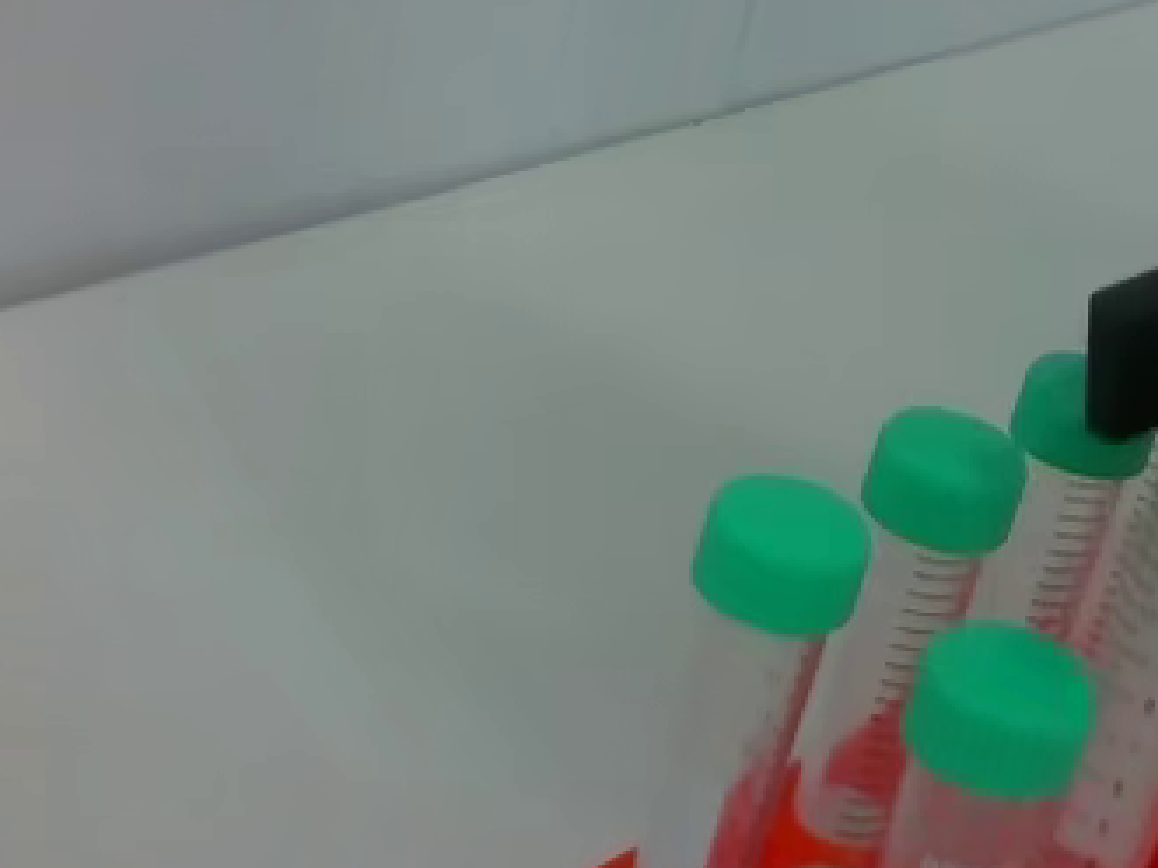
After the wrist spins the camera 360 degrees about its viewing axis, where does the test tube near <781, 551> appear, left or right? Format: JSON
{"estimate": "right"}
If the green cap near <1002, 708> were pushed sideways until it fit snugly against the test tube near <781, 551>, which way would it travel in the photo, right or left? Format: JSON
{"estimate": "left"}
